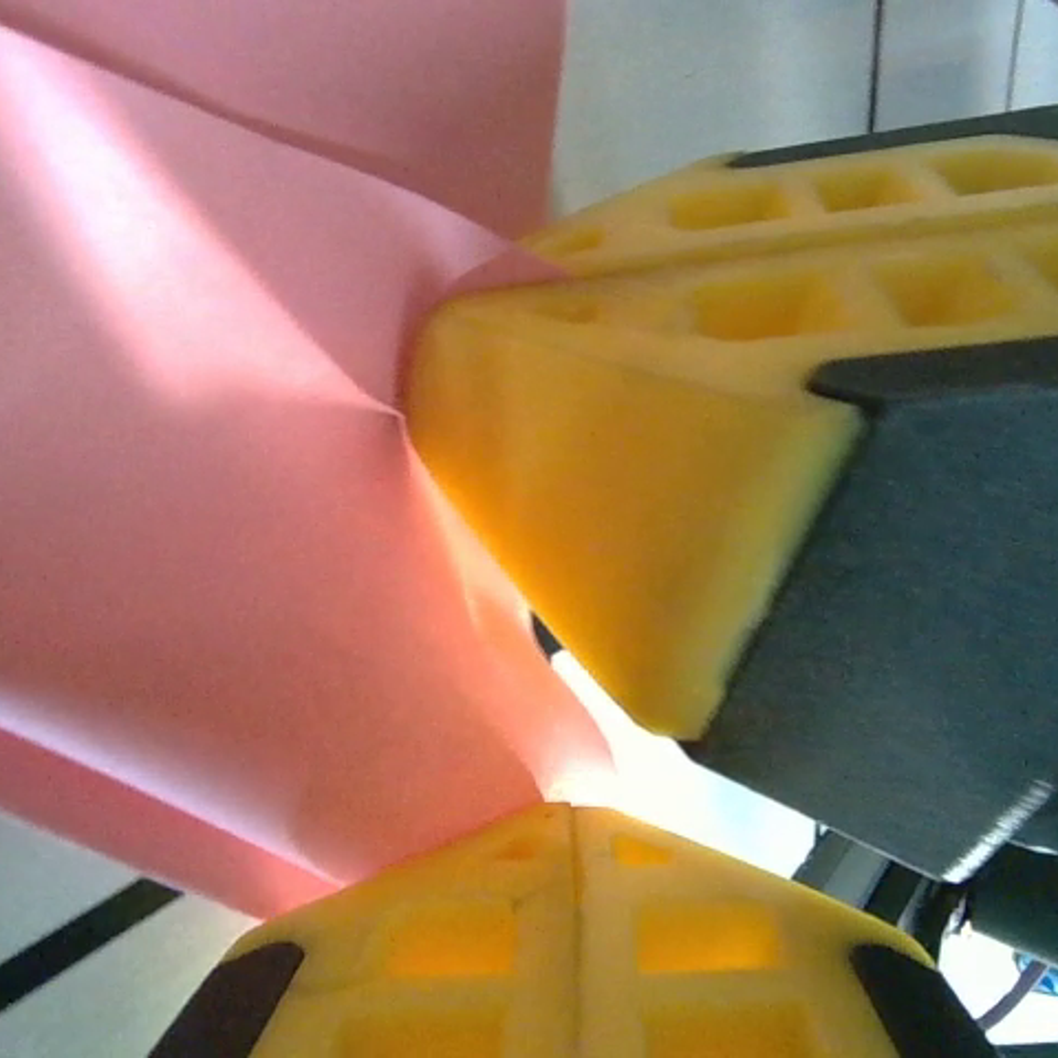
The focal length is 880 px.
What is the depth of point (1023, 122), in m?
0.084
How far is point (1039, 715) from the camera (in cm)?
6.7
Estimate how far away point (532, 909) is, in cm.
6.9
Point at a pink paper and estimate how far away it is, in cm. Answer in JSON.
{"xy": [159, 549], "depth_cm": 6.5}
